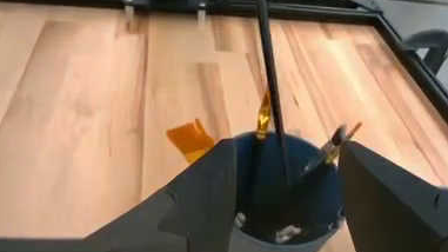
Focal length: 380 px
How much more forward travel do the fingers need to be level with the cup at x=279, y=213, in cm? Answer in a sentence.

Ignoring sideways offset, the cup at x=279, y=213 is ahead of the fingertips along the gripper's pointing direction by 11.6 cm.

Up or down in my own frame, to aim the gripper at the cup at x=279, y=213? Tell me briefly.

You'd move down.

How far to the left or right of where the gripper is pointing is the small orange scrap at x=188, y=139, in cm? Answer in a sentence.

Taken left-right from the claw, the small orange scrap at x=188, y=139 is located 4.4 cm left.

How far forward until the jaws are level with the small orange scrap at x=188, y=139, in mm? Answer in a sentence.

Depth-wise, along the approach, the small orange scrap at x=188, y=139 lies in front of the fingers by 70 mm.

